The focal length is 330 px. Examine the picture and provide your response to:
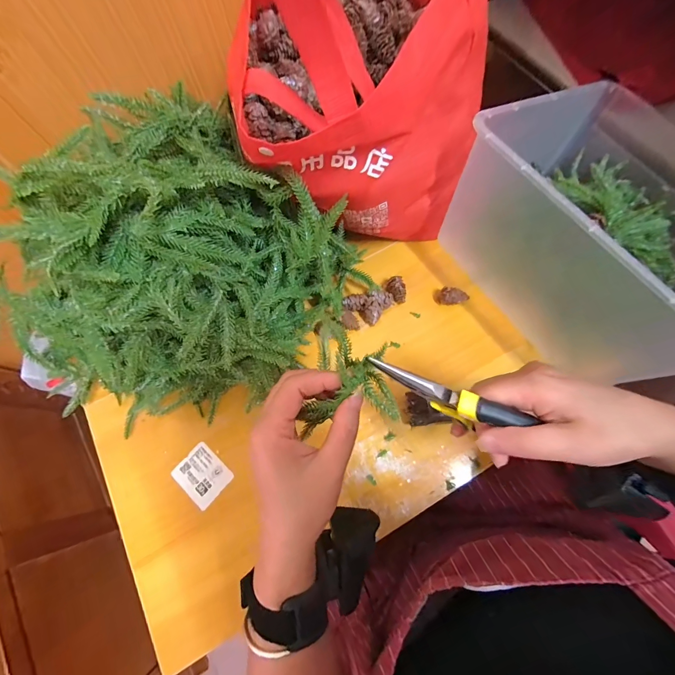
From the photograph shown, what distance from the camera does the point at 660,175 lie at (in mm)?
421

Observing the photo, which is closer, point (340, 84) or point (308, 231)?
point (340, 84)

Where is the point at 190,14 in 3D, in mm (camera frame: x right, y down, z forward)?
(-178, -391, 396)

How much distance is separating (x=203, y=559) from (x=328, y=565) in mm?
185

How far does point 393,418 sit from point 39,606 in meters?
0.609

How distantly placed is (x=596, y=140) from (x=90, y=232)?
1.991ft

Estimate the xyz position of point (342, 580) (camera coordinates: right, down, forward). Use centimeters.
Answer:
(0.3, 17.7, 23.9)

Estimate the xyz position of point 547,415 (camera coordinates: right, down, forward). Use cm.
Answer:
(13.5, 5.0, 21.0)

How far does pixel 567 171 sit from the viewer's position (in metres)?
0.473

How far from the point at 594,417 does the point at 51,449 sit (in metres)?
0.879

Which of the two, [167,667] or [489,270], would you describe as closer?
[167,667]

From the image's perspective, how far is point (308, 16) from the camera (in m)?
0.180

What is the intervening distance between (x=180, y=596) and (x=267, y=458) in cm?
25.9

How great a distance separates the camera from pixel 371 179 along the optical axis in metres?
0.310

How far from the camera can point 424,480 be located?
36.1 centimetres

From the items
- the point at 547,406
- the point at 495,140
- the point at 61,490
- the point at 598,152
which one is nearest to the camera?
the point at 547,406

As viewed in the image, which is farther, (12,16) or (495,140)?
(12,16)

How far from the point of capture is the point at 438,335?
417 mm

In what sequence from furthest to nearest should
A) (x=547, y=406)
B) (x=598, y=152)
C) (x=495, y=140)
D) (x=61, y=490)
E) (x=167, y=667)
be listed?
(x=61, y=490), (x=598, y=152), (x=167, y=667), (x=495, y=140), (x=547, y=406)

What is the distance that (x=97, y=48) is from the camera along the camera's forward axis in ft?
1.267

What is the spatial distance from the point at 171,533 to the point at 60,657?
0.366m

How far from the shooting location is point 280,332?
40.1 centimetres

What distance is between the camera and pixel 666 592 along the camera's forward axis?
178 mm
